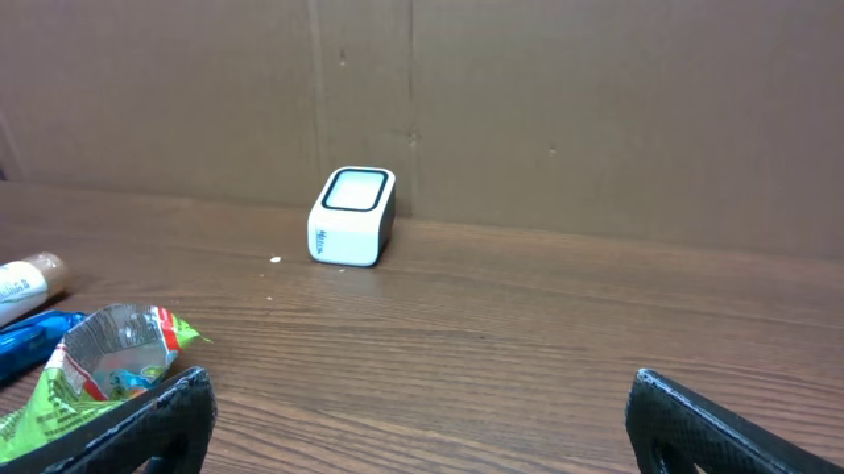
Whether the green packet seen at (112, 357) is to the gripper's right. no
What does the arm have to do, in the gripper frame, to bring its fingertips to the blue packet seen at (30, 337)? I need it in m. 0.322m to the left, then 0.152m down, then 0.210m forward
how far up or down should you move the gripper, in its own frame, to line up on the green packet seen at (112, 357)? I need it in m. 0.137m down
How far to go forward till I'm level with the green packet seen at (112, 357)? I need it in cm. 16.9cm
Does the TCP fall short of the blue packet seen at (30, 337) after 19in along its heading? no
